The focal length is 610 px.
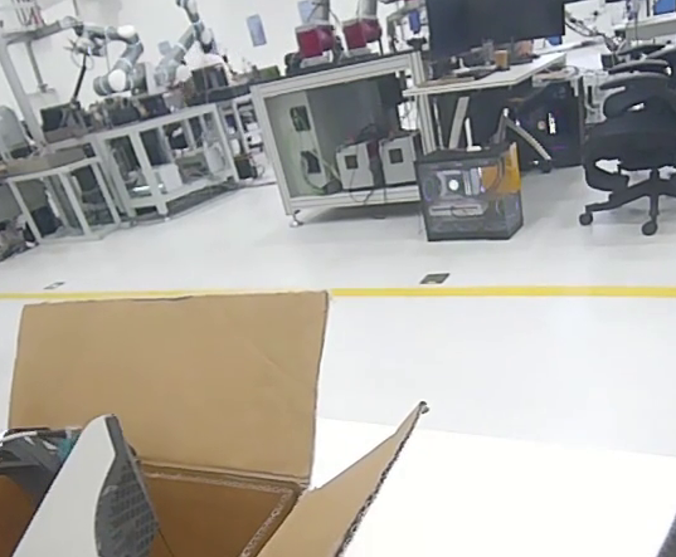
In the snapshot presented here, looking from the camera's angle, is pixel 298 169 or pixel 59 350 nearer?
pixel 59 350

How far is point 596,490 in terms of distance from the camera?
49.0cm

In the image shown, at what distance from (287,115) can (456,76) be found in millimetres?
1171

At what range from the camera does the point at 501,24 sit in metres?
3.433

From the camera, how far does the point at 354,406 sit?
193.6cm

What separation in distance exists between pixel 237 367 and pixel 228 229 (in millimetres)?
4260

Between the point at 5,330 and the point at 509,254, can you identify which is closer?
the point at 509,254

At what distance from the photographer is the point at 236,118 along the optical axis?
5.991m

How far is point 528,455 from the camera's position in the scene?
0.559 meters

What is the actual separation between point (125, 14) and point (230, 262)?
203.28 inches

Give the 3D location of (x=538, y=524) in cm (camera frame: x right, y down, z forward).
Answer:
(16.4, 20.9, 47.4)

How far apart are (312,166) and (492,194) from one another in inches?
56.16

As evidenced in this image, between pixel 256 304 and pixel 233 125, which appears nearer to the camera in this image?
pixel 256 304

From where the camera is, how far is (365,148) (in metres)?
3.873

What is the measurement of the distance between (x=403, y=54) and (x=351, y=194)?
2.810 feet

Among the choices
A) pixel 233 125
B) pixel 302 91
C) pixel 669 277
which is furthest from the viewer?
pixel 233 125

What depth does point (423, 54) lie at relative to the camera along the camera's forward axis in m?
3.481

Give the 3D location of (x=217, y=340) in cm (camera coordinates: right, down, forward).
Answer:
(-8.5, 4.3, 41.9)

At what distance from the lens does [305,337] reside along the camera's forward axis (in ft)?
1.242

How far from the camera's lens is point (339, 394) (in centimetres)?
203.8

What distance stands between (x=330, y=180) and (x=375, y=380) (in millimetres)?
2254

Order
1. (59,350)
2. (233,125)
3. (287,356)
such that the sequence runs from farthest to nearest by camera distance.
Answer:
(233,125), (59,350), (287,356)

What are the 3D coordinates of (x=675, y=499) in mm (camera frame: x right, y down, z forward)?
(279, 183, 453)
